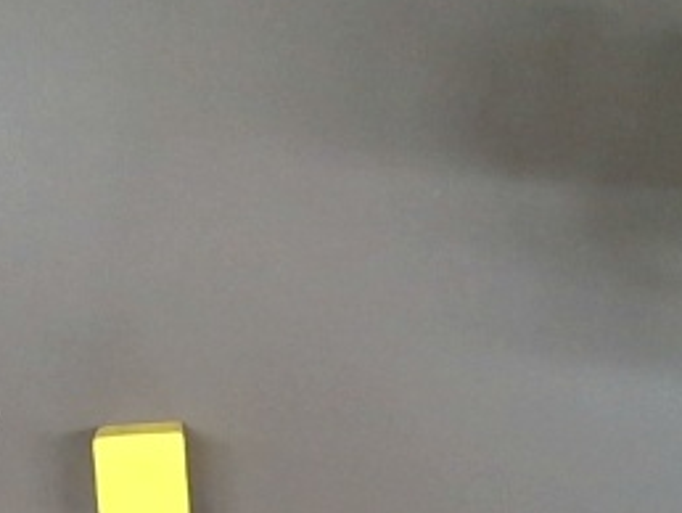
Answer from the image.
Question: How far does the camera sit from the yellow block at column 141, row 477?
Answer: 21.2 inches.

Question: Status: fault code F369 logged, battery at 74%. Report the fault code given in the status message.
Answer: The fault code is F369.

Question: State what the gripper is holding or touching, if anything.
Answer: Nothing visible; no gripper in view

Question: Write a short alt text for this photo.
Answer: A bright yellow block sits at the lower left of a plain grey surface.

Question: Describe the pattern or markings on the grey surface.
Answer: Plain, with soft blurry shadows

